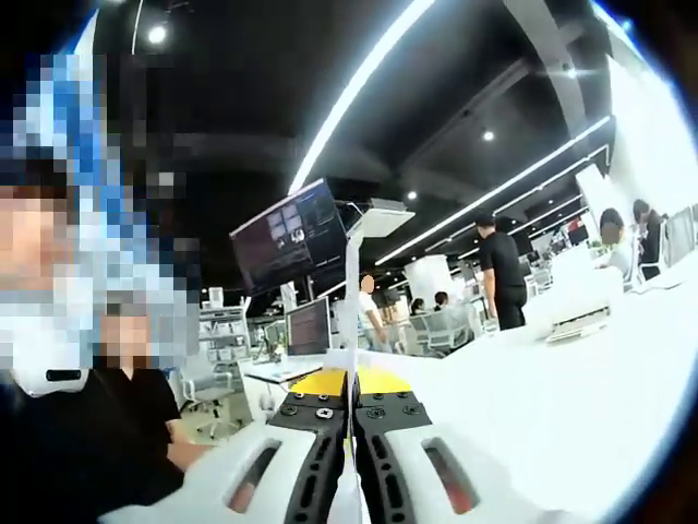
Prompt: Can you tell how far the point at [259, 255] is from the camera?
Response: 101.5 centimetres

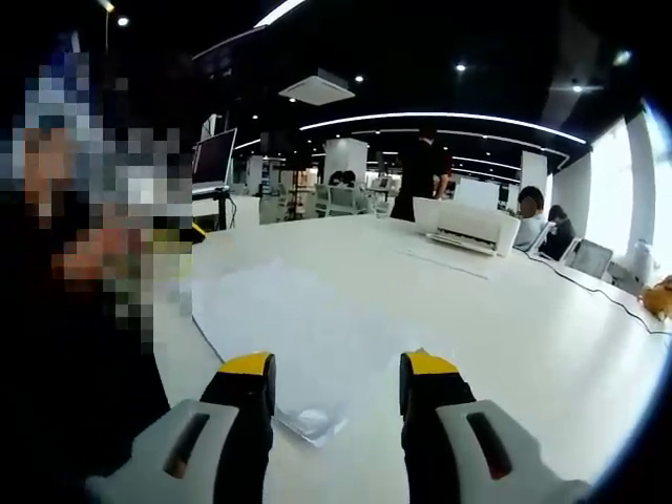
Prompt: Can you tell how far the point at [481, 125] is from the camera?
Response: 338.9 centimetres

